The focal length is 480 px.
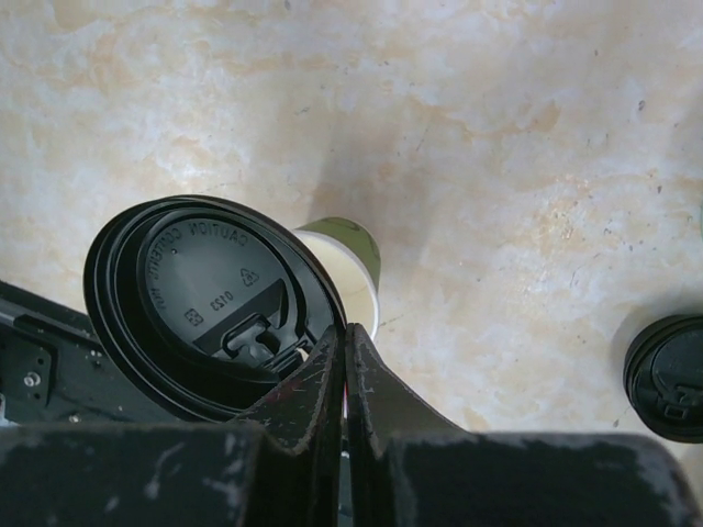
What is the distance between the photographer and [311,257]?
13.9 centimetres

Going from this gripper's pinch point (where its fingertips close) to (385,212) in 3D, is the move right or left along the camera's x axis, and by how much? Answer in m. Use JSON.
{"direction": "right", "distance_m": 0.027}

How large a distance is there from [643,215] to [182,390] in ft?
1.010

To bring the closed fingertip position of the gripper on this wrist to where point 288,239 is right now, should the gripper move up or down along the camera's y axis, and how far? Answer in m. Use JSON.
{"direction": "up", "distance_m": 0.028}

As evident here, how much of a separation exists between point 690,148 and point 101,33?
0.418m

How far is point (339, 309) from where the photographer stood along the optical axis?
0.462 feet

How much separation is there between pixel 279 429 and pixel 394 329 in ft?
1.014

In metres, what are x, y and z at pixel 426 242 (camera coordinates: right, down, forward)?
(0.056, -0.016, 0.352)

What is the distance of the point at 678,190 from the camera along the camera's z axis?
0.310 m

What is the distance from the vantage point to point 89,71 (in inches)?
14.26

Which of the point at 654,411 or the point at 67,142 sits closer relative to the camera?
the point at 654,411

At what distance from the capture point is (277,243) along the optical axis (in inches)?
5.72

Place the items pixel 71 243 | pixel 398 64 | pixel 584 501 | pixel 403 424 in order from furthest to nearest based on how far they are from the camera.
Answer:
pixel 71 243
pixel 398 64
pixel 403 424
pixel 584 501

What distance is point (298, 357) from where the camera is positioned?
0.163 m

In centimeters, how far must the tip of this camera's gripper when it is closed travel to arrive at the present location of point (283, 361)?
3.0

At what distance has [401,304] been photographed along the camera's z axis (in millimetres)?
369

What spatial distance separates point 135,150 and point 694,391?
449mm

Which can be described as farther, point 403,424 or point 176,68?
point 176,68

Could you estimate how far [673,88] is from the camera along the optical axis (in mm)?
293

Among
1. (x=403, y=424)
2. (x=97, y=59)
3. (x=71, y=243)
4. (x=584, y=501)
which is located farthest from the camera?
(x=71, y=243)

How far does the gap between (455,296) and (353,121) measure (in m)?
0.150

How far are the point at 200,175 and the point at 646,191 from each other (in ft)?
1.051

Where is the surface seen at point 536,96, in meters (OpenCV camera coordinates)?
(0.122, -0.110, 0.310)

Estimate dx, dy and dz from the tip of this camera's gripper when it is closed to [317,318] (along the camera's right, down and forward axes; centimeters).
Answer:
(-0.9, -0.4, 0.4)

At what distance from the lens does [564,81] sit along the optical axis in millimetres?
304

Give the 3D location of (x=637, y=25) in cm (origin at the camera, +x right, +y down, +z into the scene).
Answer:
(17.6, -14.7, 28.8)

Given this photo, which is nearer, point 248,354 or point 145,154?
point 248,354
